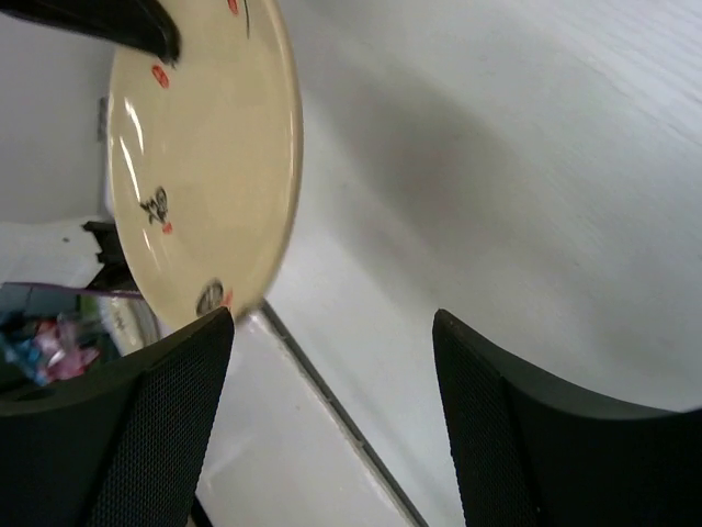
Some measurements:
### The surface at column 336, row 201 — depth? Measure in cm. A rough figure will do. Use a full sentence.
Seen from the camera, the surface at column 336, row 201 lies at a depth of 40 cm.

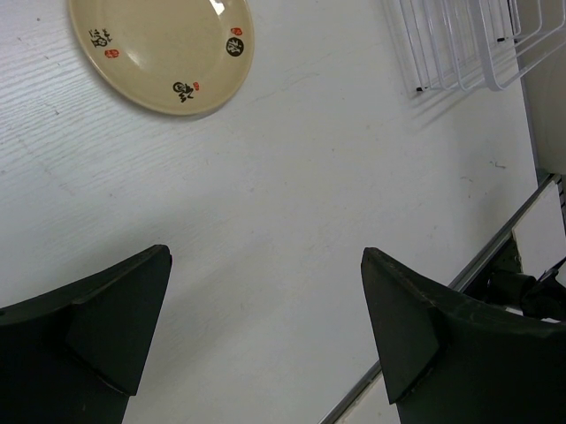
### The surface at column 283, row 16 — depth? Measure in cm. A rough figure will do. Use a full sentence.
Seen from the camera, the surface at column 283, row 16 lies at a depth of 36 cm.

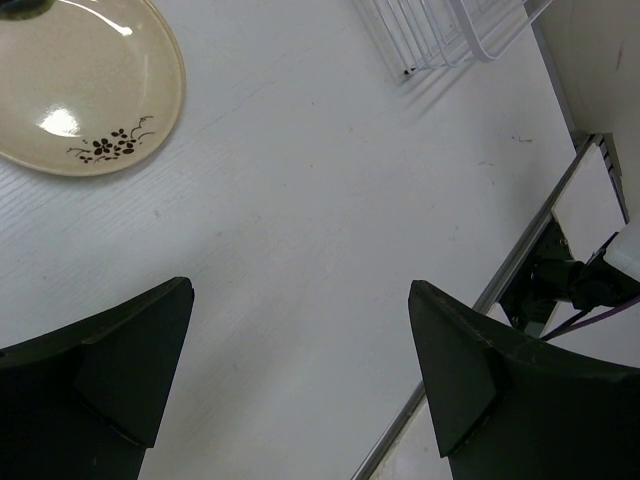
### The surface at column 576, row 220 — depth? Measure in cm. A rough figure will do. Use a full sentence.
Seen from the camera, the surface at column 576, row 220 lies at a depth of 67 cm.

